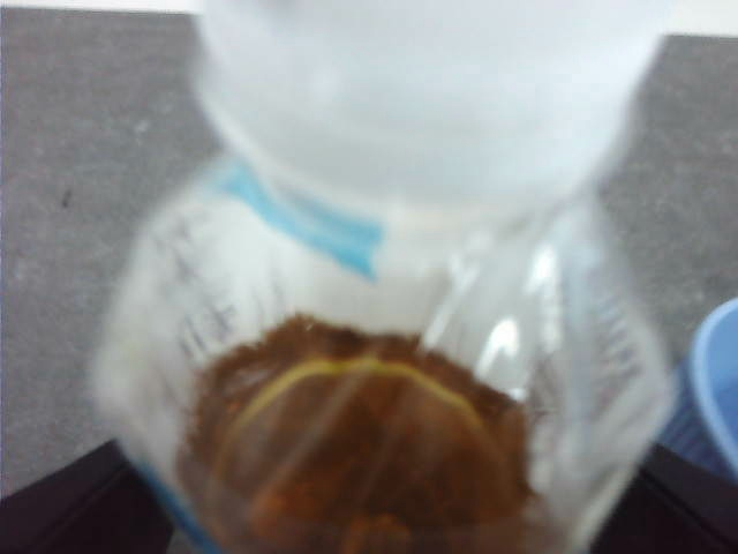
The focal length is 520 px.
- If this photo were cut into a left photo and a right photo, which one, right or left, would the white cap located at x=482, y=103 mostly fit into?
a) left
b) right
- b
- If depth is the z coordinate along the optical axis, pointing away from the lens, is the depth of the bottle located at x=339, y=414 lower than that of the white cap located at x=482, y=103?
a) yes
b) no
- a
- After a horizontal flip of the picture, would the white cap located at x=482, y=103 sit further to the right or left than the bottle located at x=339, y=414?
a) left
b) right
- a
